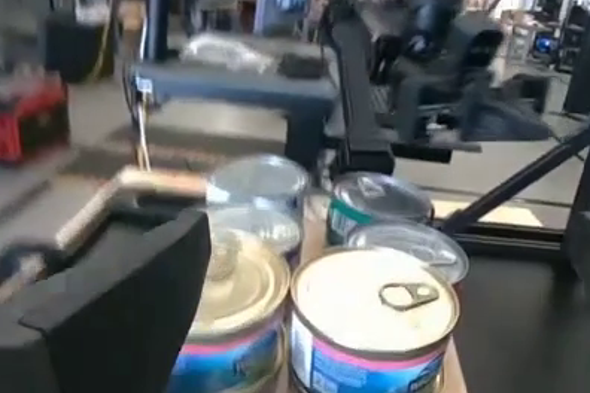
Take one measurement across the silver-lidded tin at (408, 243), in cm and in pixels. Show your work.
Physical span ≈ 7.9 cm
Edge pixels: (363, 226), (469, 267)
Span in pixels = √((469 − 363)² + (267 − 226)²) = 114 px
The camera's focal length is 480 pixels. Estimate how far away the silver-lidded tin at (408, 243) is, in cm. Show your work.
Depth = focal length × physical span ÷ span in pixels = 480 × 7.9 ÷ 114 = 33.3 cm
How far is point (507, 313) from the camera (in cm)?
62.4
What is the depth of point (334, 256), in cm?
27.5
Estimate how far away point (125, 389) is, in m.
0.074
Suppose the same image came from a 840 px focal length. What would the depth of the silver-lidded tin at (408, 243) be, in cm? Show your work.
Depth = focal length × physical span ÷ span in pixels = 840 × 7.9 ÷ 114 = 58.2 cm
